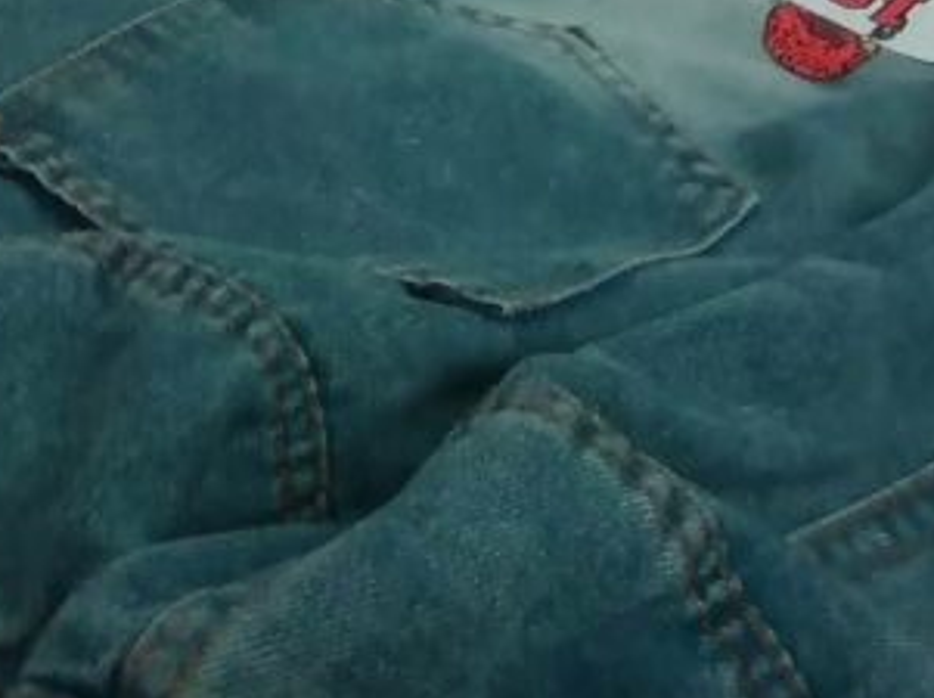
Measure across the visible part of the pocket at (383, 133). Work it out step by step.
True size ≈ 13.7 cm
Opposite edges: (61, 62), (746, 213)
Apparent size = √((746 − 61)² + (213 − 62)²) = 701 px
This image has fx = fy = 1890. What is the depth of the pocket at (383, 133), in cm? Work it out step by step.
Depth = focal length × true size / apparent size = 1890 × 13.7 / 701 = 36.9 cm
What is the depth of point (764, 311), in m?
0.332
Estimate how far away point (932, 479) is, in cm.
31.5
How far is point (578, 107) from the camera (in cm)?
39.1
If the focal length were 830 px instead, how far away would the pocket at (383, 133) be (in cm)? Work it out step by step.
Depth = focal length × true size / apparent size = 830 × 13.7 / 701 = 16.2 cm
